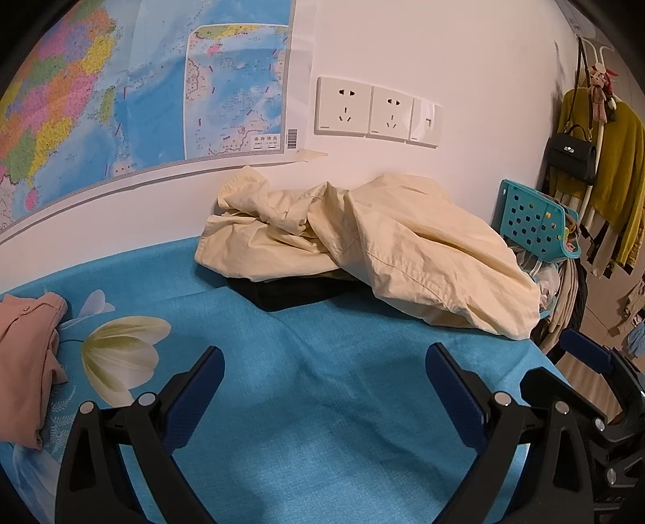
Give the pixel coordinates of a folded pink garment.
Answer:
[28, 355]

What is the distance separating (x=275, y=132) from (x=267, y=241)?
0.165 m

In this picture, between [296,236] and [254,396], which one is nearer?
[254,396]

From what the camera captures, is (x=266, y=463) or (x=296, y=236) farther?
(x=296, y=236)

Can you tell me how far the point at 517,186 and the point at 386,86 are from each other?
0.423 meters

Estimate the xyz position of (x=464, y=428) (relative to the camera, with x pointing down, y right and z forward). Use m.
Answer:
(0.052, 0.049, 0.064)

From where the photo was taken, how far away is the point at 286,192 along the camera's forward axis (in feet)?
0.958

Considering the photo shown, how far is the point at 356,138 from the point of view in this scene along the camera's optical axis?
0.334 metres

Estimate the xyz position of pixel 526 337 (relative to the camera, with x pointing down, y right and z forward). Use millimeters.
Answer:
(81, 271, 241)

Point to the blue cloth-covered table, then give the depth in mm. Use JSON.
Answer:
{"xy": [323, 383], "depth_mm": 208}

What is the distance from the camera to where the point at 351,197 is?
0.229 m

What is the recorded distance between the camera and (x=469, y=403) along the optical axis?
0.212 ft

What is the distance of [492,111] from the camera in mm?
412

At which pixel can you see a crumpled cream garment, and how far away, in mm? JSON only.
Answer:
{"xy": [363, 246], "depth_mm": 222}

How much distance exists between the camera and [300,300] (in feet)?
0.938

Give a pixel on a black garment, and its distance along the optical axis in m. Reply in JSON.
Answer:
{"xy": [290, 292], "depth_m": 0.279}

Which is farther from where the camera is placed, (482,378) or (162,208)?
(162,208)

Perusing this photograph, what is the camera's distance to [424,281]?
215 millimetres

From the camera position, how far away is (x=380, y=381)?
0.212m

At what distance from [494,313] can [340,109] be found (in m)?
0.333

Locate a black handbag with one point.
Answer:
(573, 153)

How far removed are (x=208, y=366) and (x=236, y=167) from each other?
0.938 feet
